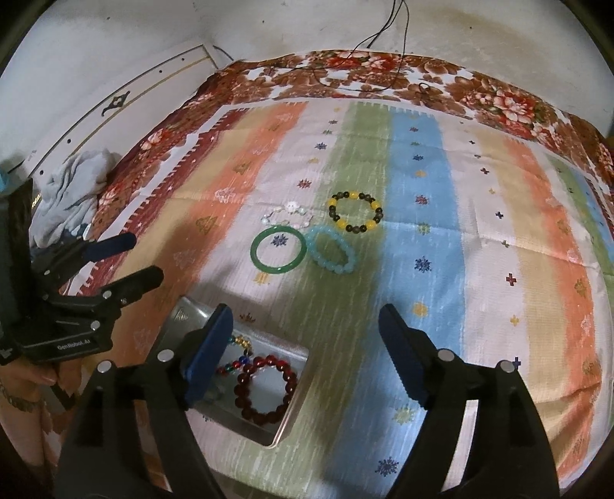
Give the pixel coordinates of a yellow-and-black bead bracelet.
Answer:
(354,212)

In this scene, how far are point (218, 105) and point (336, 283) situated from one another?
2.482ft

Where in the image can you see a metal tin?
[295,399]

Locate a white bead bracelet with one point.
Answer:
[286, 216]

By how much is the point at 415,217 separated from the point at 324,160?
0.20m

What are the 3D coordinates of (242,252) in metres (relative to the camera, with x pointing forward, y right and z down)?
(0.318, -0.089, 0.006)

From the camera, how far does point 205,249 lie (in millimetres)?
328

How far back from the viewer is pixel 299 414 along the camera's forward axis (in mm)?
194

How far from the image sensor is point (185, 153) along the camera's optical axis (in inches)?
20.55

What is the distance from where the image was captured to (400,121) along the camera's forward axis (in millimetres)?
471

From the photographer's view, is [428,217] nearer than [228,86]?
Yes

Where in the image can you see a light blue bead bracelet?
(331,250)

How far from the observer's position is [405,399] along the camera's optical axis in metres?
0.18

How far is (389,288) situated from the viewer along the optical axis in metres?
0.26

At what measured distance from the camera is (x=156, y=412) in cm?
4.5

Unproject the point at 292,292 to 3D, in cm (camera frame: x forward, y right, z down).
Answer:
(27.7, -1.7, 5.3)

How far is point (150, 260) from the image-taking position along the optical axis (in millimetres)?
328

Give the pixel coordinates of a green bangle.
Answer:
(278, 250)

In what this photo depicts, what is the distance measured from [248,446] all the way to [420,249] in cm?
31.1

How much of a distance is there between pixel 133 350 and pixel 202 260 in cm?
17.0

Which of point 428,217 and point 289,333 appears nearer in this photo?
point 289,333

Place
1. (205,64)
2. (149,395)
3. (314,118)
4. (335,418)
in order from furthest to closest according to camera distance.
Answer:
(205,64), (314,118), (335,418), (149,395)

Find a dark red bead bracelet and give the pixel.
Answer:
(266, 389)
